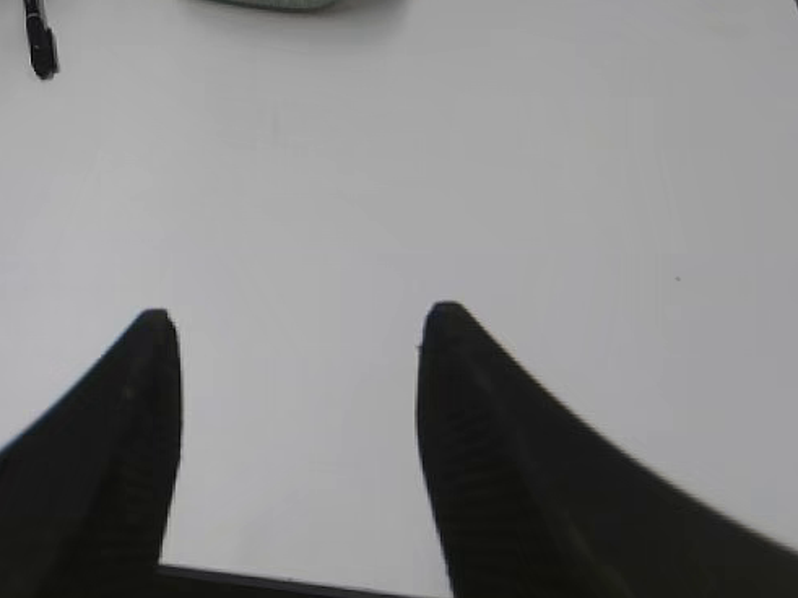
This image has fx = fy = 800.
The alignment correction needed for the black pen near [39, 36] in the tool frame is 15.4 cm left and 3.9 cm down.
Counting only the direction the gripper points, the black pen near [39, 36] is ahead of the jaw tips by 39.1 cm.
